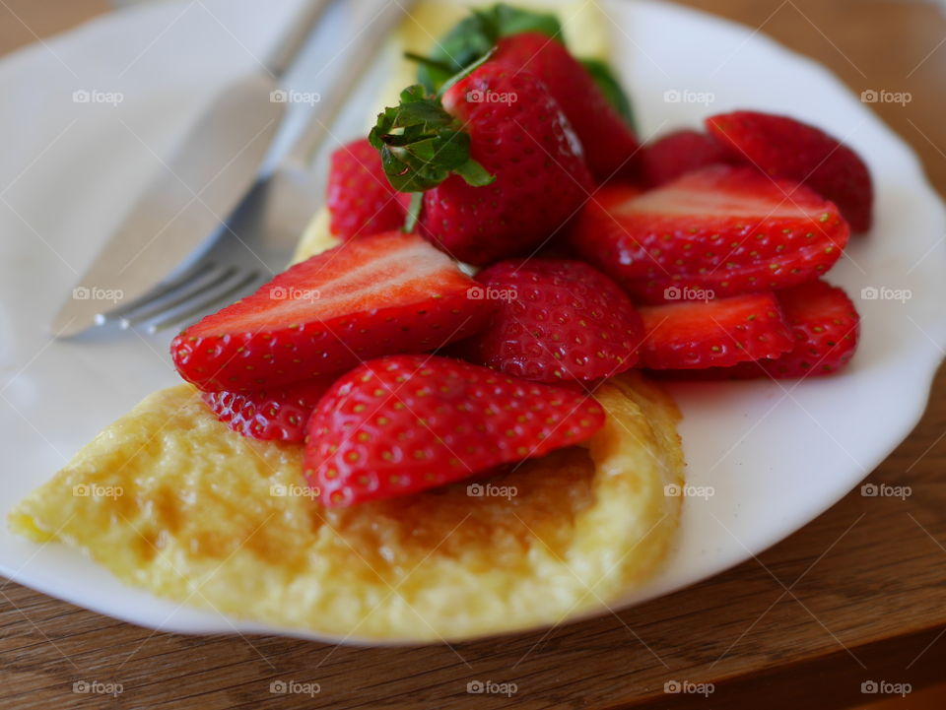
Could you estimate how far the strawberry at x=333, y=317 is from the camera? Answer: 18.0 cm
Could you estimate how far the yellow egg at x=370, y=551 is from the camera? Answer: 17.4 cm
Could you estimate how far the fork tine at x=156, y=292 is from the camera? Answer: 23.7 cm
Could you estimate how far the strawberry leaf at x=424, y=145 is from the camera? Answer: 19.0 cm
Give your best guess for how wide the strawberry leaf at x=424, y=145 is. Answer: 1.7 cm
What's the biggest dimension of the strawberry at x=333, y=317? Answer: 4.3 cm
